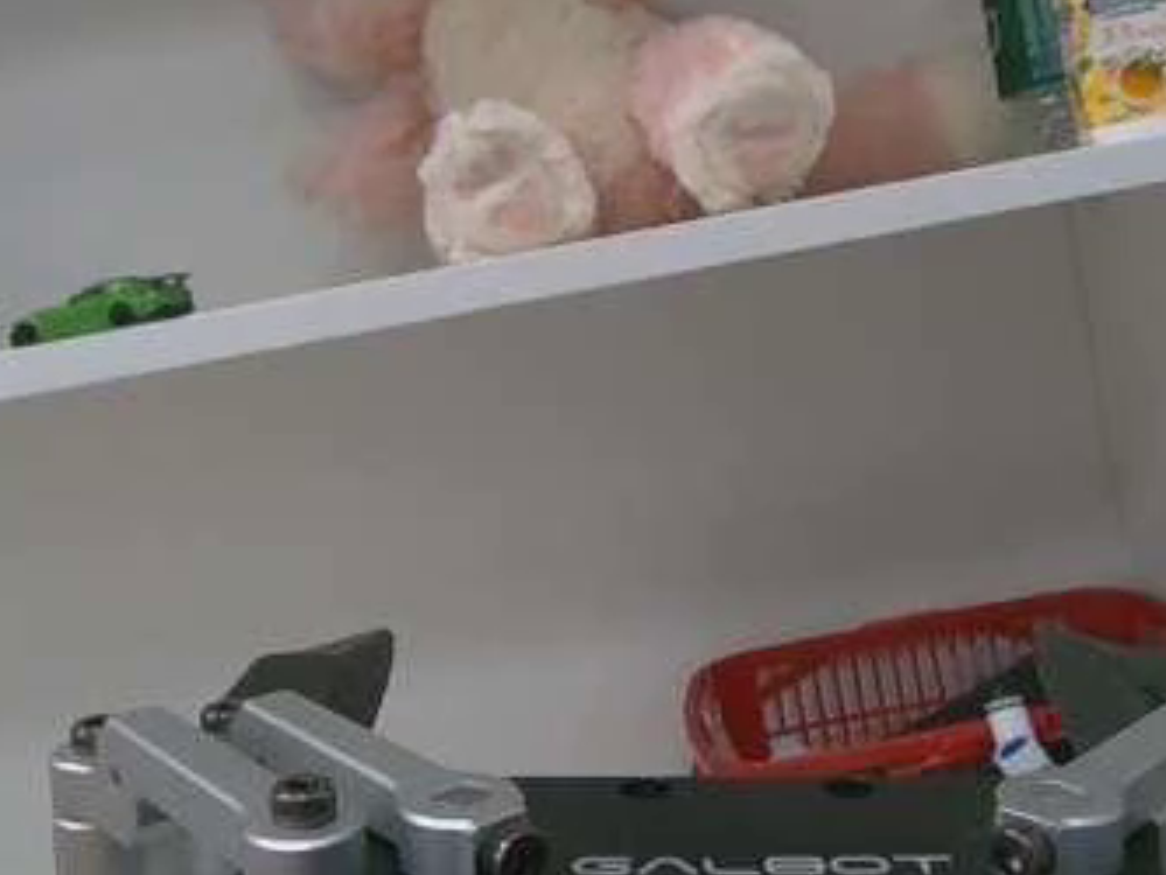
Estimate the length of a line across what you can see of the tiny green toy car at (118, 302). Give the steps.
Physical size ≈ 7.8 cm
Endpoints: (15, 323), (187, 289)
Apparent size = √((187 − 15)² + (323 − 289)²) = 175 px
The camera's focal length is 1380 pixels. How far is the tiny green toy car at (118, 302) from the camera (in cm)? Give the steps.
Depth = focal length × physical size / apparent size = 1380 × 7.8 / 175 = 61.5 cm
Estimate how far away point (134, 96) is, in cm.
74.5
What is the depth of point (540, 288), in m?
0.52
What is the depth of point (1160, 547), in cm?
70.8
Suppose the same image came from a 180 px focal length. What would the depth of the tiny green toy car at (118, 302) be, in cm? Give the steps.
Depth = focal length × physical size / apparent size = 180 × 7.8 / 175 = 8.0 cm
